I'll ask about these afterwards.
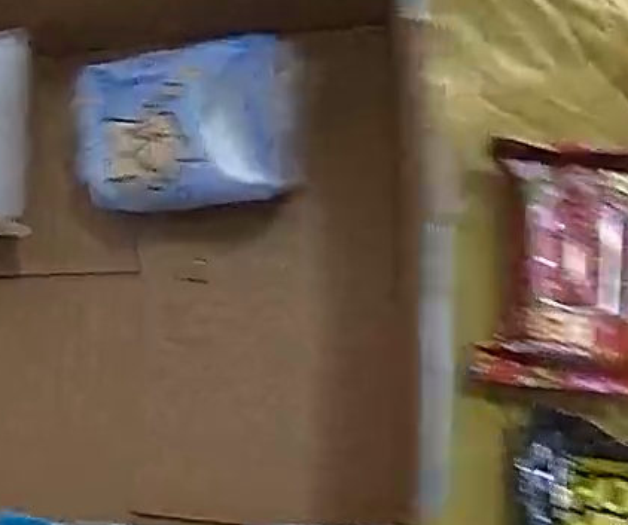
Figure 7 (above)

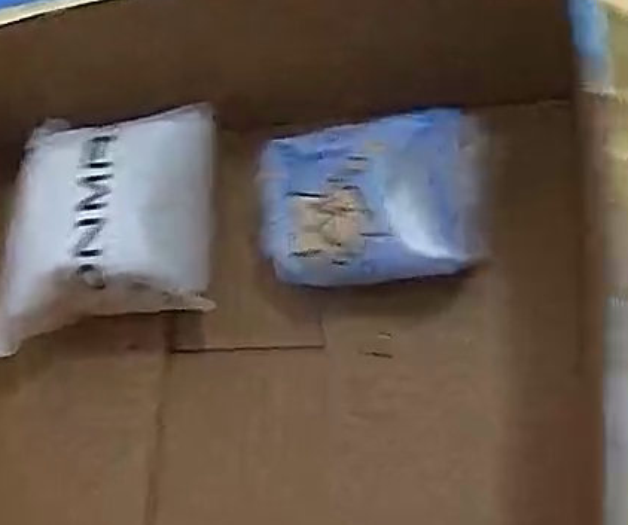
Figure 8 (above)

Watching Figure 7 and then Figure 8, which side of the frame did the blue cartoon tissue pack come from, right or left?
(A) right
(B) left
B
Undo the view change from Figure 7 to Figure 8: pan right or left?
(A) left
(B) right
B
